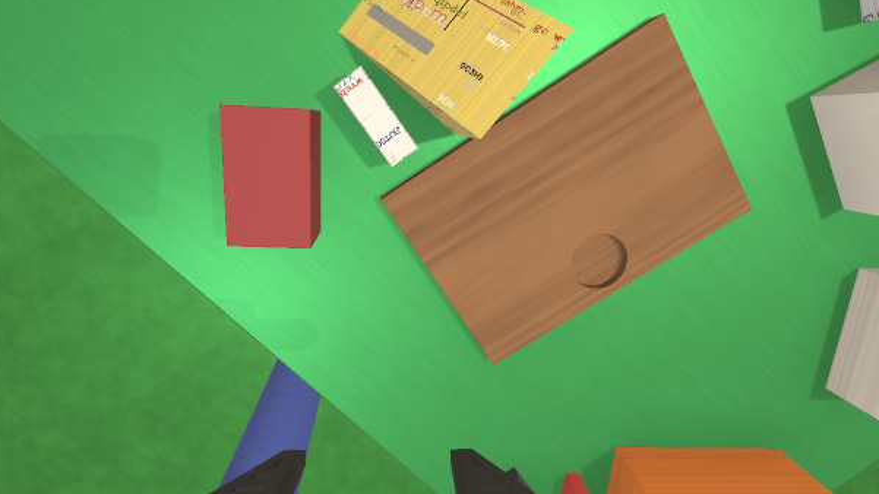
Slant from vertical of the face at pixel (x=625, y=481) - 0 deg
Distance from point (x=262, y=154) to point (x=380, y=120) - 6.2 cm
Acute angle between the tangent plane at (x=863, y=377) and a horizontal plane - 90 deg
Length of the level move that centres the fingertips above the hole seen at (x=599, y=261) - 13.7 cm
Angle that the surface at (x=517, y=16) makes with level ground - 39 deg
